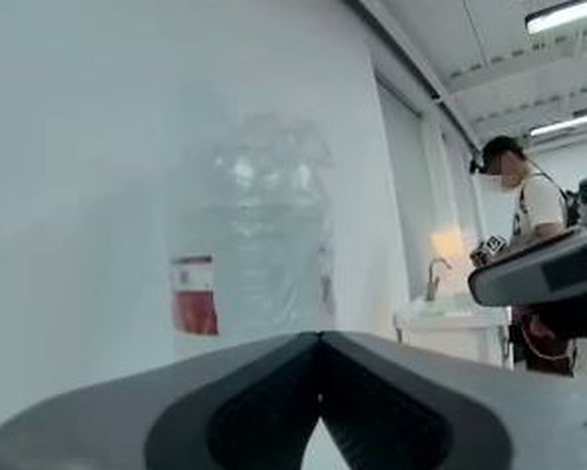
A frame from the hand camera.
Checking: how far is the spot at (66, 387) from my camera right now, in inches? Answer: 18.9 inches.
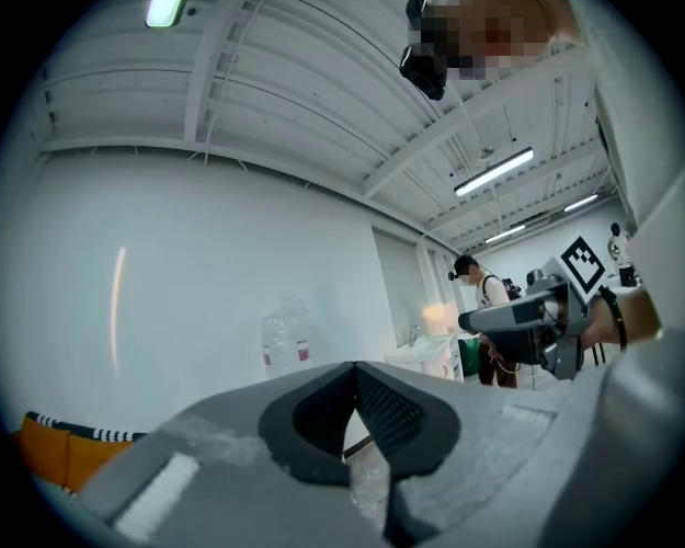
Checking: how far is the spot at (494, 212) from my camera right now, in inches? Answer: 103.1 inches.
